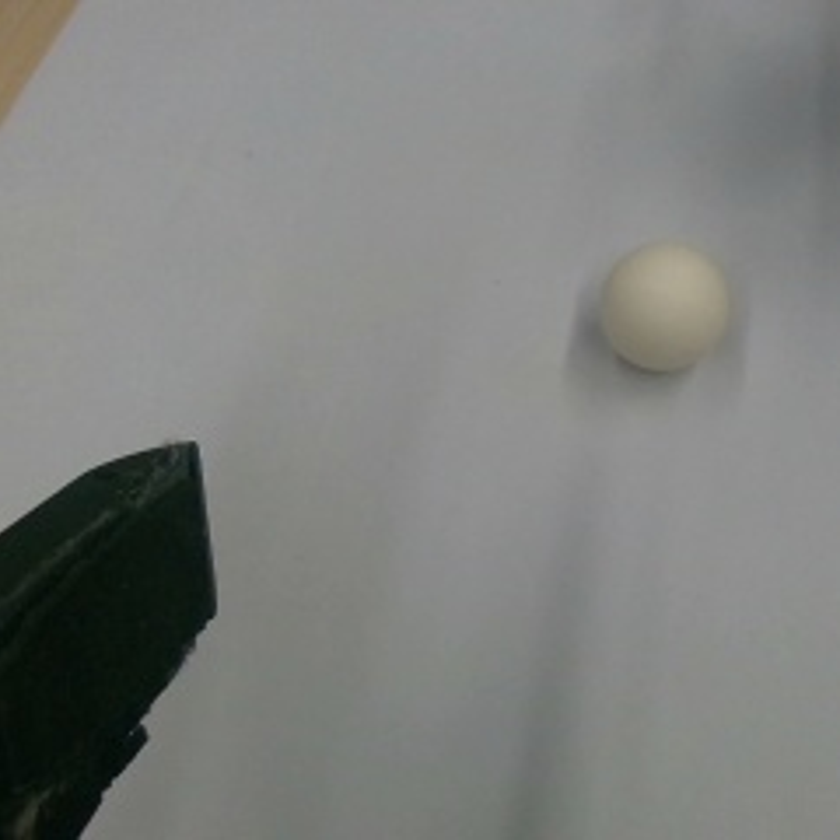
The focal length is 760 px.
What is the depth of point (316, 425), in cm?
26.1
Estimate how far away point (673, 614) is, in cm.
22.1
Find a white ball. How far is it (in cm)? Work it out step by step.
Pixel: (666, 302)
Edge pixels: (603, 308), (726, 308)
Apparent size = 726 - 603 = 123 px
Physical size: about 3.7 cm
Distance = focal length * physical size / apparent size = 760 * 3.7 / 123 = 22.9 cm
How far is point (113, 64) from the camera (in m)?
0.35
